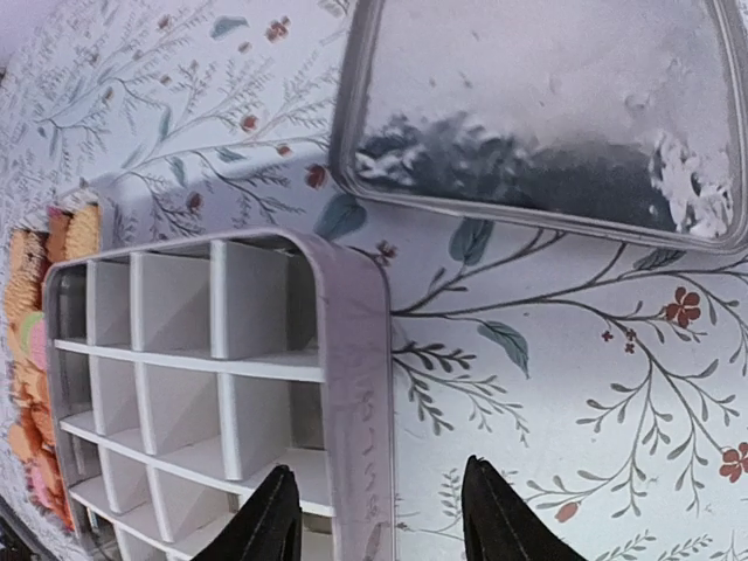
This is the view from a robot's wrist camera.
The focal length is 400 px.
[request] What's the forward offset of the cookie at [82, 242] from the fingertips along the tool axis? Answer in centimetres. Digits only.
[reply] 15.0
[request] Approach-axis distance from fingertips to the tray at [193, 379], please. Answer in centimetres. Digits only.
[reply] 6.6
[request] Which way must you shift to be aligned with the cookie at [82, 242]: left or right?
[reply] left
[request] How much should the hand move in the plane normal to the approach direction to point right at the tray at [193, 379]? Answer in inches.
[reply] left: 3.3; down: 0.9
